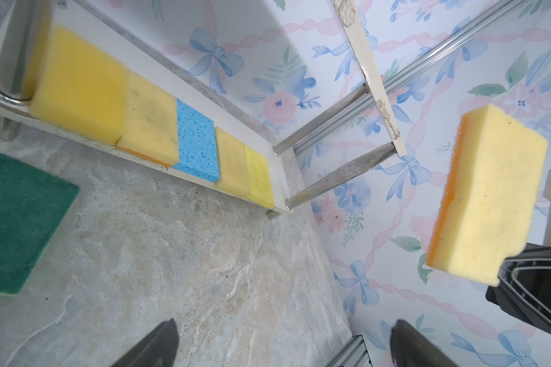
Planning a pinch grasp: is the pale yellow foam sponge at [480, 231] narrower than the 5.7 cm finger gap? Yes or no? no
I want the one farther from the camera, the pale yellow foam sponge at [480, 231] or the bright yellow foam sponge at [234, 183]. bright yellow foam sponge
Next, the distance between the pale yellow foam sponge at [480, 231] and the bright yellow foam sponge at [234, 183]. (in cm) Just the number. 33.2
